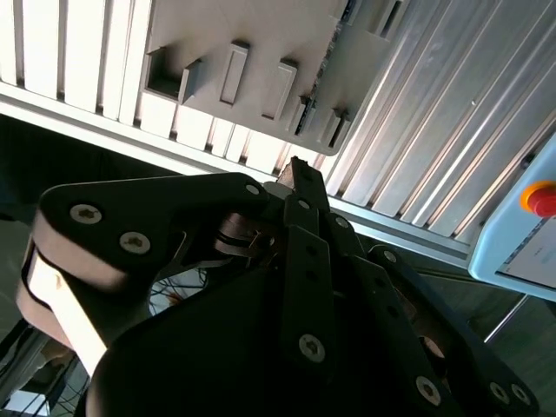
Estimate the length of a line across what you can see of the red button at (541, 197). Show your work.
Actual size ≈ 2.9 cm
Edge pixels: (541, 188), (541, 216)
Apparent size = 216 - 188 = 28 px
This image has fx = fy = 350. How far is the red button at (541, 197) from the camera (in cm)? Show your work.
Depth = focal length * actual size / apparent size = 350 * 2.9 / 28 = 36.2 cm
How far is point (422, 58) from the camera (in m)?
0.321
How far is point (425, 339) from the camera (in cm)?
10.8
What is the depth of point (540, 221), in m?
0.373
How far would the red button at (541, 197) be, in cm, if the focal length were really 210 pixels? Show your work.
Depth = focal length * actual size / apparent size = 210 * 2.9 / 28 = 21.8 cm
